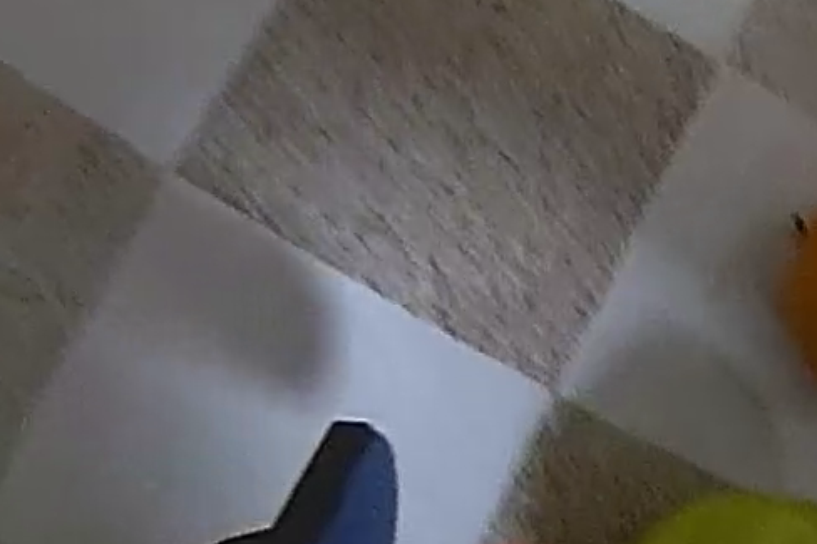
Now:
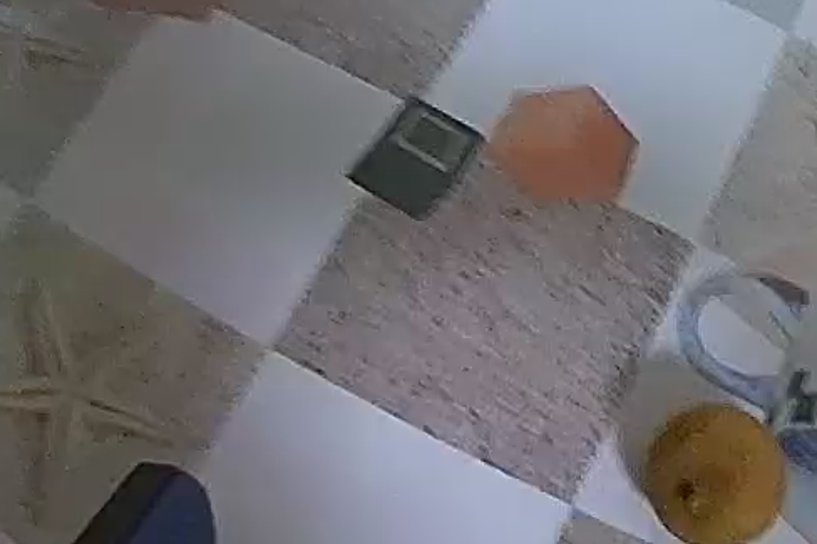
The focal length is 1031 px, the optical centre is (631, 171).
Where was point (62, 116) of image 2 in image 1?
out of view
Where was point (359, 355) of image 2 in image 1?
out of view
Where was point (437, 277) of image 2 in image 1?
out of view
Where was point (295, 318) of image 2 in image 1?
out of view
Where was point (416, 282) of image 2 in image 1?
out of view
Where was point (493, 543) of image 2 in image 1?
out of view
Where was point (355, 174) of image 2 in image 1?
out of view
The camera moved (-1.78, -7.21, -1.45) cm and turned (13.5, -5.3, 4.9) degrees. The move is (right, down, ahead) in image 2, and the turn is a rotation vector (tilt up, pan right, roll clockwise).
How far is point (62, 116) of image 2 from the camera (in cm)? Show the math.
Match in image 1: out of view, so can't triangulate
Depth by eye ≈ 20.5 cm
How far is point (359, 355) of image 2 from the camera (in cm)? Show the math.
Match in image 1: out of view, so can't triangulate
Depth by eye ≈ 19.4 cm
